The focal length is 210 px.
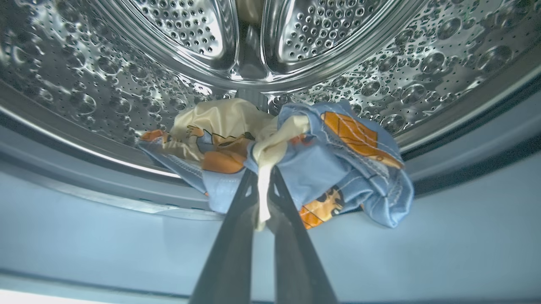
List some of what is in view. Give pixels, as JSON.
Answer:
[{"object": "drum", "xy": [105, 84]}, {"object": "clothes", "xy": [338, 169]}]

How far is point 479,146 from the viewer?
0.714ft

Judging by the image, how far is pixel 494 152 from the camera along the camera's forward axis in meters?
0.208
